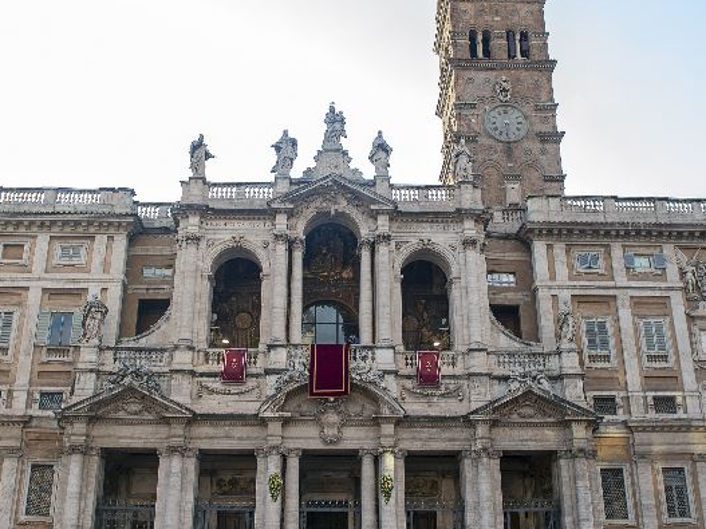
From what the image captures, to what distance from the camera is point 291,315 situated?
41825 millimetres

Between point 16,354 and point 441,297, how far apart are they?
65.5ft

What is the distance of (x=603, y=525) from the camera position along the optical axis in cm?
4024

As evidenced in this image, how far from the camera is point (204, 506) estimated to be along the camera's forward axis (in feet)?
132

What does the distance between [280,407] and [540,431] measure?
10.9 m

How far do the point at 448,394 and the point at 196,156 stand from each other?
52.9ft

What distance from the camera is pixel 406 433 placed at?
3942cm

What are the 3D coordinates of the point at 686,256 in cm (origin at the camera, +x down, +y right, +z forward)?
(-40, 1610, 4542)

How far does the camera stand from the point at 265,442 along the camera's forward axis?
128 ft

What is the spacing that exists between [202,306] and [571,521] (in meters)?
18.0

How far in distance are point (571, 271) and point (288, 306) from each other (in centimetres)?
1361

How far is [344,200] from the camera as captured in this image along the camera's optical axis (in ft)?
142

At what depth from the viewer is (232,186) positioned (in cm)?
4425

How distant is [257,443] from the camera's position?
3919 centimetres

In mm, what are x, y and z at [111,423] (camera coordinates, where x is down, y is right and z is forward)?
(6632, -10064, 39340)

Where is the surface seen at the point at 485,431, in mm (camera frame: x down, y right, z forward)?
(6913, 5485, 39230)

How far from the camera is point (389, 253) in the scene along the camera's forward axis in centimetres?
4258

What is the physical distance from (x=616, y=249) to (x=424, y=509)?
604 inches
